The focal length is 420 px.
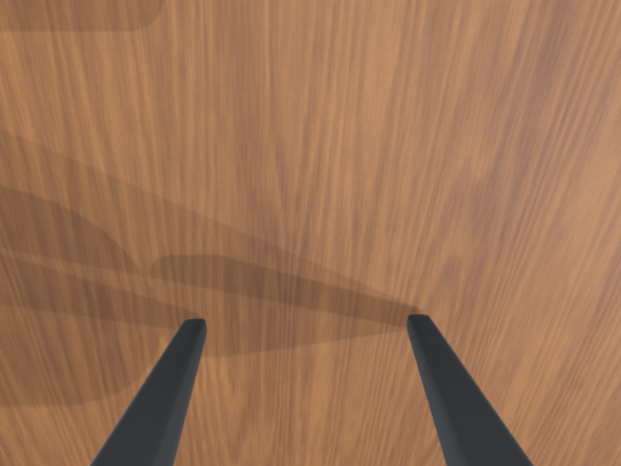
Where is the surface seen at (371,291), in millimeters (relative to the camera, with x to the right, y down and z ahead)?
(16, 16, 111)

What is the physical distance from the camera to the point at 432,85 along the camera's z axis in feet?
0.285

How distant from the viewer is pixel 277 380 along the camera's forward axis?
125mm

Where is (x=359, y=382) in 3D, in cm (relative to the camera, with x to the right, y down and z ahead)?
(1.5, 4.5, 12.6)

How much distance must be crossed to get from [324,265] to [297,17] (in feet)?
0.185

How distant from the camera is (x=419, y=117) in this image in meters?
0.090

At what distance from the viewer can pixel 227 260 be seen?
0.346ft

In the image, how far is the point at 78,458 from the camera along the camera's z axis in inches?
5.52

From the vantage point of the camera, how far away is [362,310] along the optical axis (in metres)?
0.113

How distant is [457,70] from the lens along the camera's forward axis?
8.6 cm

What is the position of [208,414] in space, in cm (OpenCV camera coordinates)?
(-3.2, 5.7, 13.1)

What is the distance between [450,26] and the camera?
3.22 inches

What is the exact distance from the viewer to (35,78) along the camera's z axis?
85 mm
